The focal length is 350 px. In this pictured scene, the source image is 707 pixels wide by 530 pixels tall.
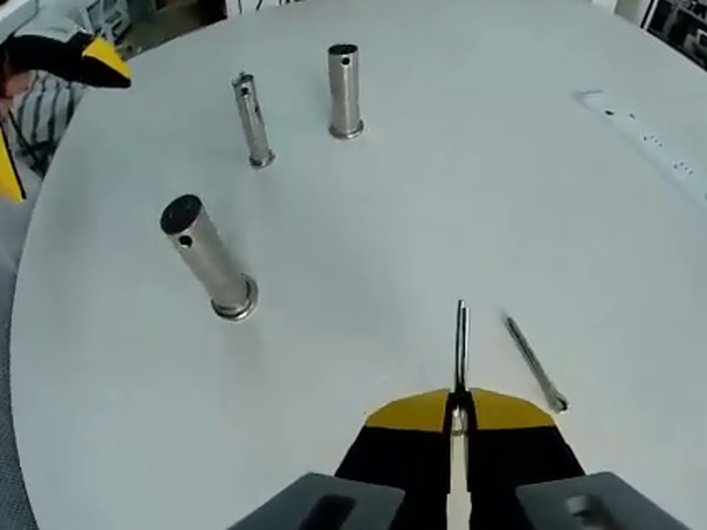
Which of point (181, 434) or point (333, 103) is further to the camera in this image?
point (333, 103)

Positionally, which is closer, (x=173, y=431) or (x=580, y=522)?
(x=580, y=522)

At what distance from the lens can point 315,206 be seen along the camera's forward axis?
0.681 feet

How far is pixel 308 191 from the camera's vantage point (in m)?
0.215

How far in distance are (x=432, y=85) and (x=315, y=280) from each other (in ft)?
0.704

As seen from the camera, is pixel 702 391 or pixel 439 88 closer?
pixel 702 391

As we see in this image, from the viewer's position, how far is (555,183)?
0.674 ft

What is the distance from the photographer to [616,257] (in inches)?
6.66

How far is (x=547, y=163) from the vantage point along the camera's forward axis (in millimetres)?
217

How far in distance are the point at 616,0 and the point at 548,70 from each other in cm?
347.4

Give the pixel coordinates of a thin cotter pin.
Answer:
[459,345]

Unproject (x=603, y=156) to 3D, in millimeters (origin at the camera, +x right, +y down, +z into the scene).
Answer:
(198, -87, 220)

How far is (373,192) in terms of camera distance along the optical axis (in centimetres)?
21.0

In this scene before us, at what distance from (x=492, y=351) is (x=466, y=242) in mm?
64

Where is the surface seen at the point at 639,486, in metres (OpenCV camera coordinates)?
(0.124, 0.112, 0.099)

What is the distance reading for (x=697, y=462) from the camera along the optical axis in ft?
0.306

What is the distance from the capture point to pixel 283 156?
0.771 ft

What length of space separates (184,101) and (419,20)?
1.048ft
